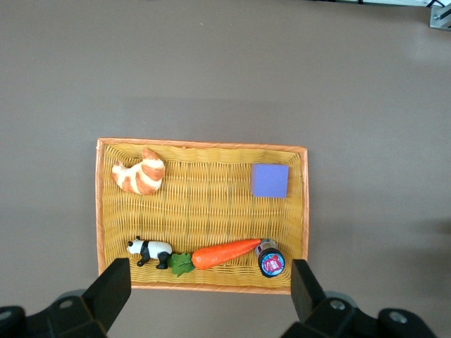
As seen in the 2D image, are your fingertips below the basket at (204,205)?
yes
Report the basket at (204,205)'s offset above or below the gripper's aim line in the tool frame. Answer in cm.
4.4cm down
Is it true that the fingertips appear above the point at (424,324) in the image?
yes
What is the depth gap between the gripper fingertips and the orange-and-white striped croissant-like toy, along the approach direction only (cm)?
35.6cm
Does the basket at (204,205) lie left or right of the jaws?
left
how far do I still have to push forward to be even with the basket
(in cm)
40.5cm
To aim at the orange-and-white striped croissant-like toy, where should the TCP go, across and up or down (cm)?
15.3cm left, 1.8cm up
